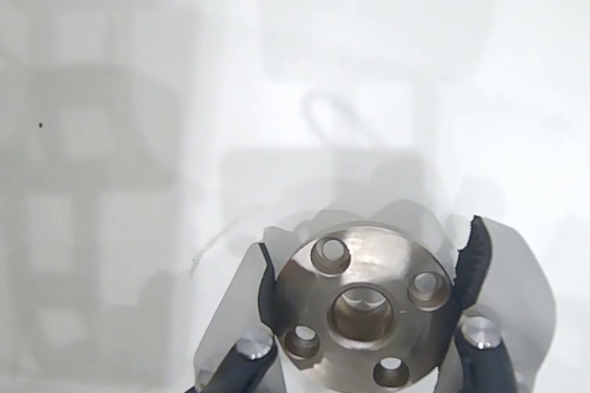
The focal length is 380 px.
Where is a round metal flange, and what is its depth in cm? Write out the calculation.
Pixel: (365, 314)
Endpoints: (277, 313), (450, 304)
Size in pixels = √((450 - 277)² + (313 - 304)²) = 173 px
True size ≈ 4.5 cm
Distance = focal length × true size / size in pixels = 380 × 4.5 / 173 = 9.9 cm
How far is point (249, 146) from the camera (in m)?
0.125
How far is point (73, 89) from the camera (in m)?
0.121
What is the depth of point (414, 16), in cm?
11.5
